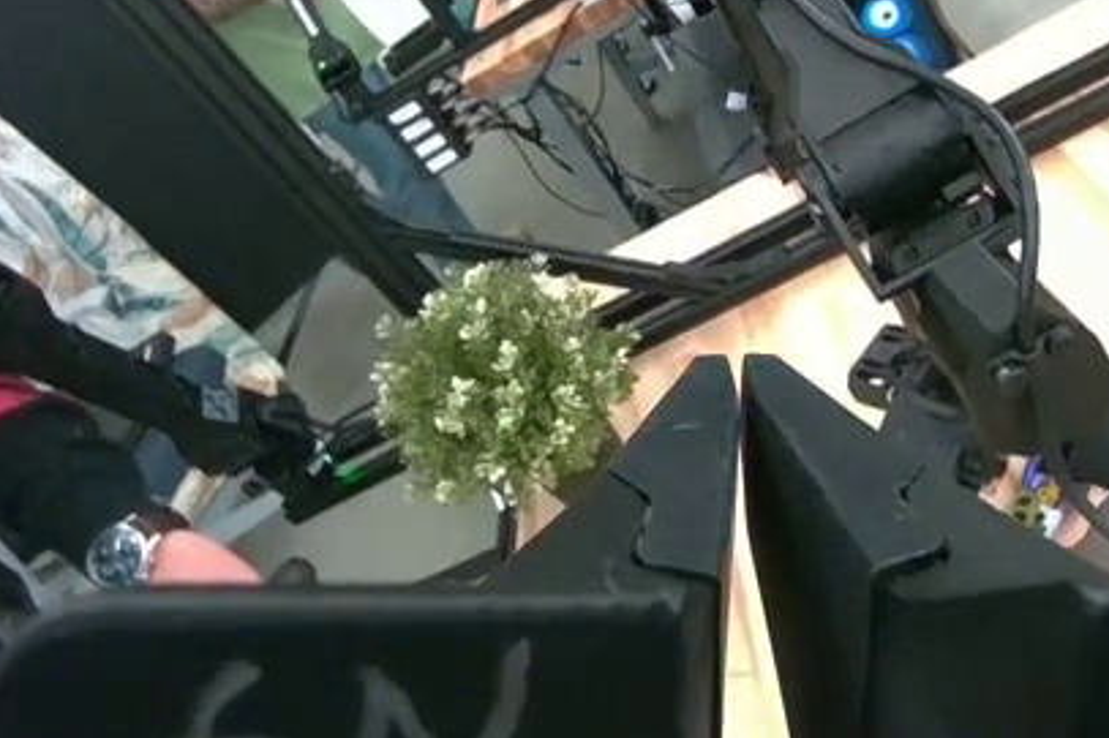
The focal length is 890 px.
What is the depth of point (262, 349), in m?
3.378
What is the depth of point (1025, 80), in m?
0.822
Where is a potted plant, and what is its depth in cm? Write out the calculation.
Location: (505, 379)
Opposite edges: (377, 383), (633, 383)
Size in pixels = 633 - 377 = 256 px
True size ~ 17.9 cm
Depth = focal length * true size / size in pixels = 890 * 17.9 / 256 = 62.2 cm
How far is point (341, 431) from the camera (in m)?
0.906
